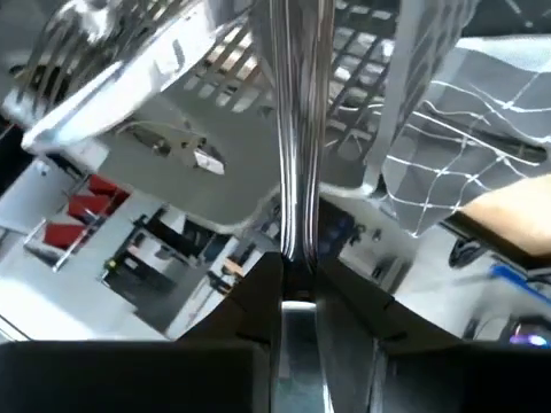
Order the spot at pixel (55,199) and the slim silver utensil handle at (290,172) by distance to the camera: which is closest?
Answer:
The slim silver utensil handle at (290,172) is closer.
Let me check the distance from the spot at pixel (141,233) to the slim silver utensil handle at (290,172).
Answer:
About 3.29m, straight-line.
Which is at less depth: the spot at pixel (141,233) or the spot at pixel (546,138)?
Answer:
Pretty sure it's the spot at pixel (546,138).
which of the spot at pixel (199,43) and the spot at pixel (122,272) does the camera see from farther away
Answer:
Farther: the spot at pixel (122,272)
